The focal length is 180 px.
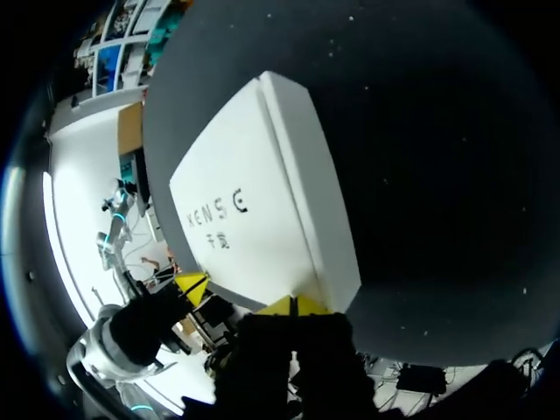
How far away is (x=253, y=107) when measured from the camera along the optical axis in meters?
0.08

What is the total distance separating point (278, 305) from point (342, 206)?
6.8 cm

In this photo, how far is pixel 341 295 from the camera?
9.7cm

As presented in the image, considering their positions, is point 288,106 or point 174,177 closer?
point 288,106

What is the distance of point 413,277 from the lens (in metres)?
0.09

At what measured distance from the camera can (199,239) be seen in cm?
17.7

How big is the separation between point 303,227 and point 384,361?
1112 mm

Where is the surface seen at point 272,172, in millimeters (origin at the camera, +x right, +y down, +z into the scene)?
(-9, -24, 82)

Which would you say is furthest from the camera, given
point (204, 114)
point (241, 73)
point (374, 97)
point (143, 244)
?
point (143, 244)

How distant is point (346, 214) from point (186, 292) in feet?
0.67

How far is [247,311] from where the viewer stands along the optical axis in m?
2.36

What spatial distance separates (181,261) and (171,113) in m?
0.43

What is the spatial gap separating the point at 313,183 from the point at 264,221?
0.107ft

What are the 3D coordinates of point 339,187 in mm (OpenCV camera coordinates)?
(27, -22, 105)

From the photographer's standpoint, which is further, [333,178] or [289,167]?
[333,178]

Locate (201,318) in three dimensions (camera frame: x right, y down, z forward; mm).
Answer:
(-1356, 1405, 2221)

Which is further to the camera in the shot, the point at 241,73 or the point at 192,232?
the point at 192,232

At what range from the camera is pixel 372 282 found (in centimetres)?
11.5

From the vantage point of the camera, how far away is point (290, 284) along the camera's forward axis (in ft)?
0.34

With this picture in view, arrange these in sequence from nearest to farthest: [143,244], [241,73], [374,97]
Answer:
[374,97] → [241,73] → [143,244]

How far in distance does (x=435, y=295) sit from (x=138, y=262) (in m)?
3.39

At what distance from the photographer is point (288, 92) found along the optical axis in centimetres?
7.9

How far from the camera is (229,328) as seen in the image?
9.858 feet
